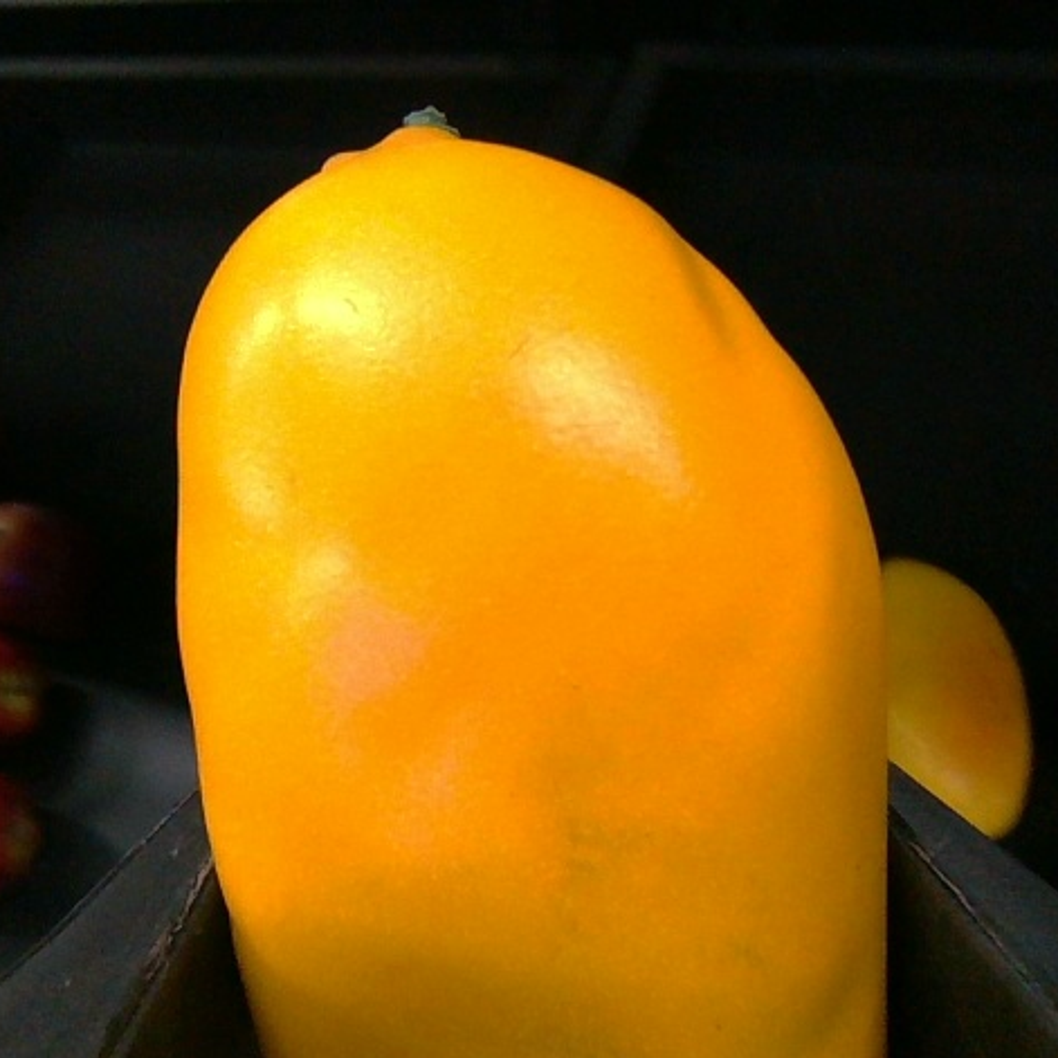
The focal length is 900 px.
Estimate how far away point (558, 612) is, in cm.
6.2
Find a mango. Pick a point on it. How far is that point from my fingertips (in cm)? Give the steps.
Where the fingertips would meet: at (553, 750), depth ~ 10.0 cm
Mango: at (529, 652), depth ~ 6.2 cm
Ahead = object depth - fingertip depth = 6.2 - 10.0 = -3.8 cm
Right of the fingertips ~ -0.5 cm
Down from the fingertips ~ -1.5 cm
Straight-line distance = sqrt(ahead**2 + right**2 + down**2) = sqrt((-3.8)**2 + (-0.5)**2 + (-1.5)**2) = 4.1 cm
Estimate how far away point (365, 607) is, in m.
0.063
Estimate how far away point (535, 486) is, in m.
0.062
